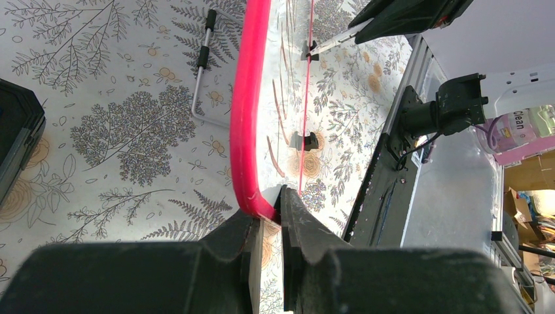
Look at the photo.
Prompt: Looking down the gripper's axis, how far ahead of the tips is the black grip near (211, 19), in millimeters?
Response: 272 millimeters

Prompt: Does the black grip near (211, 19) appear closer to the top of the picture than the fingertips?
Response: yes

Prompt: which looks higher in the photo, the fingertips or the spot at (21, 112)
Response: the spot at (21, 112)

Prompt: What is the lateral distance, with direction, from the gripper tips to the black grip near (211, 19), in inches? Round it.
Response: 3 inches to the left

